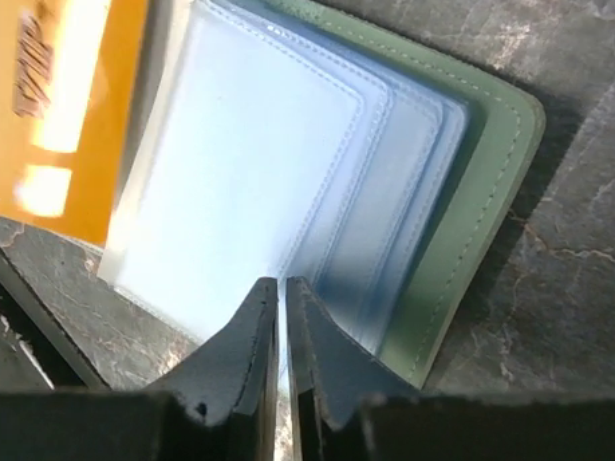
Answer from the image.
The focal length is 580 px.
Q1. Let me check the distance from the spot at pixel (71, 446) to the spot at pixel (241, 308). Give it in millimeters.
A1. around 84 millimeters

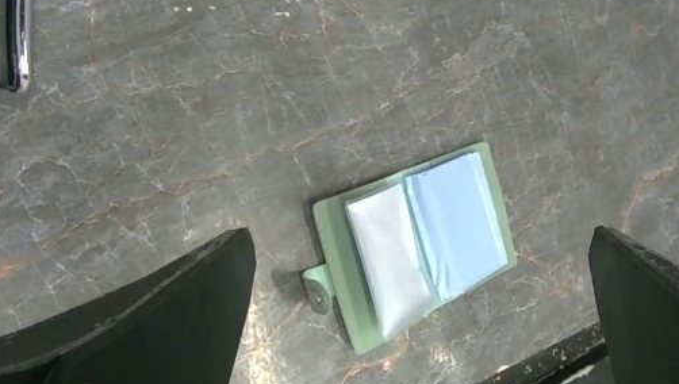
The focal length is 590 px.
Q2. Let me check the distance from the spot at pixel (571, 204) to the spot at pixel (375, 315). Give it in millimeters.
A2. around 221 millimeters

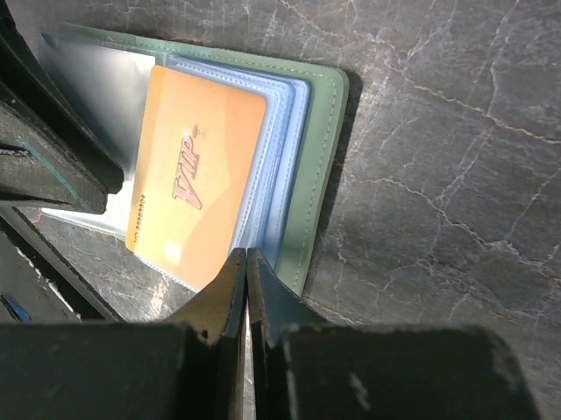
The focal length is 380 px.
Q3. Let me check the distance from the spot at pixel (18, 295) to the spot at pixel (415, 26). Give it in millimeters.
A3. around 346 millimeters

